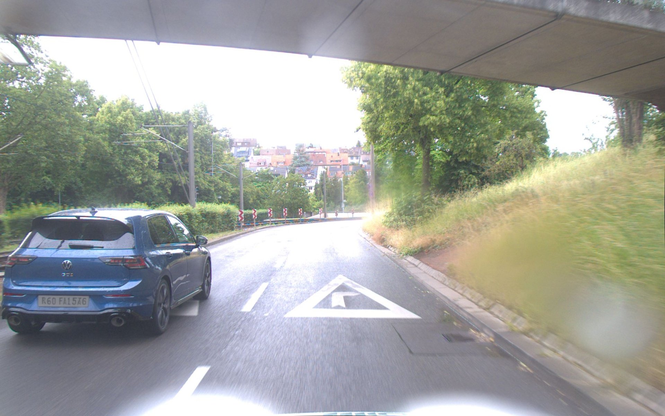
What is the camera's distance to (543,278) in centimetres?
759

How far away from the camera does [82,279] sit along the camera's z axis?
17.7 feet

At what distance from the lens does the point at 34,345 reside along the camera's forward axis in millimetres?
5750

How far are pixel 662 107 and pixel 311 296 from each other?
13.6m

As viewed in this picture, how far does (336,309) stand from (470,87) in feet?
44.5

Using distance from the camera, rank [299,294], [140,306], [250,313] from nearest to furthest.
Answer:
[140,306]
[250,313]
[299,294]

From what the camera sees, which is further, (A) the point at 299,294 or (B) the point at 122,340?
(A) the point at 299,294

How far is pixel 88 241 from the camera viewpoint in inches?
220

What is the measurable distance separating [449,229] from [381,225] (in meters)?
7.41

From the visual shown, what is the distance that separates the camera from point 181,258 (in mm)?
7477

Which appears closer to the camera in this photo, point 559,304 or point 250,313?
point 559,304

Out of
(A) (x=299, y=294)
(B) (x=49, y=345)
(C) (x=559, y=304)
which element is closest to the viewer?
(B) (x=49, y=345)

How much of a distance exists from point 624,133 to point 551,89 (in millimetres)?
8873

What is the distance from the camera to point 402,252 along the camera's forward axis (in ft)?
55.0

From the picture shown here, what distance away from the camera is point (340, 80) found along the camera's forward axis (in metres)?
18.9

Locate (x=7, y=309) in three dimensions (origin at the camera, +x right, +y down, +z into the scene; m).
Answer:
(-3.13, 0.95, 5.30)

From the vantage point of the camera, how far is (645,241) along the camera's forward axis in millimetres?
6133

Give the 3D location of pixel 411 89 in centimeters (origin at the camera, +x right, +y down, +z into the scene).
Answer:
(250, -369, 1890)

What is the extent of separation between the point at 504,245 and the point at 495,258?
97 centimetres

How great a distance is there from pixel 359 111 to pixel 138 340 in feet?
49.5

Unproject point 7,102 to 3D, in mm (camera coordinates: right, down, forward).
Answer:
(-25517, -7468, 43125)

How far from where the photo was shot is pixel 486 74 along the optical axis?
15.4 meters
